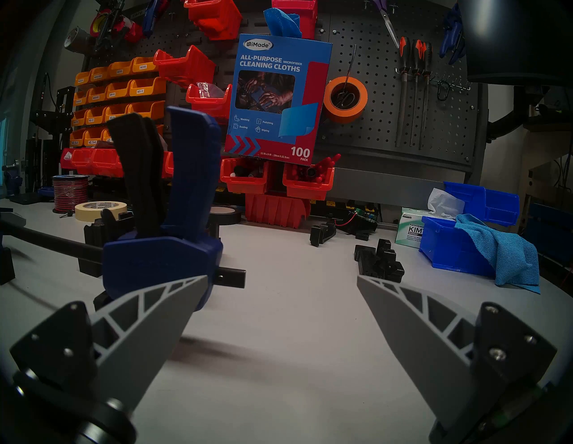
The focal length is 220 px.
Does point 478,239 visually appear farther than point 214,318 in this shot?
Yes

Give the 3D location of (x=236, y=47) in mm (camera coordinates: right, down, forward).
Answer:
(-135, -508, 578)

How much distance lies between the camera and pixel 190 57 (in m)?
0.463

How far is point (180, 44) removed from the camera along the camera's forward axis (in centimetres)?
59.7

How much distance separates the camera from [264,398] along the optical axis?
12.2 cm

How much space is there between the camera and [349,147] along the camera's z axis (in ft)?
1.957

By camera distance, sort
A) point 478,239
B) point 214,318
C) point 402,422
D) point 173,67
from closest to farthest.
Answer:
point 402,422 < point 214,318 < point 478,239 < point 173,67

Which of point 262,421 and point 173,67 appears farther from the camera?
point 173,67

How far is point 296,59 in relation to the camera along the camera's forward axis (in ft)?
1.239

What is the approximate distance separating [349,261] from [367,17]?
0.675 meters

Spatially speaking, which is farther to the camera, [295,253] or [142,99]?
[142,99]

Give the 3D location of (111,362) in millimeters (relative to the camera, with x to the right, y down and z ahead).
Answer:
(-46, 39, 48)

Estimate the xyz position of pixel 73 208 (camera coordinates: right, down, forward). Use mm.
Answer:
(-502, -28, 443)

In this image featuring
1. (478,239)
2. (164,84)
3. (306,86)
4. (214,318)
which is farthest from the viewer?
(164,84)

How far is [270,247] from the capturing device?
1.267ft

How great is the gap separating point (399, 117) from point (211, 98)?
48.2 cm

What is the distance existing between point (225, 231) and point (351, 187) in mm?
355

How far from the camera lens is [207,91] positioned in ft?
1.637

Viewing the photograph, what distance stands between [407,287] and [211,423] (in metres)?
0.125

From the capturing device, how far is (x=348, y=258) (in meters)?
0.368

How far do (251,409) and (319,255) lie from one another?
276 millimetres

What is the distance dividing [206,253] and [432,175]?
26.98 inches

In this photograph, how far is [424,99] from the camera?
1.713 ft
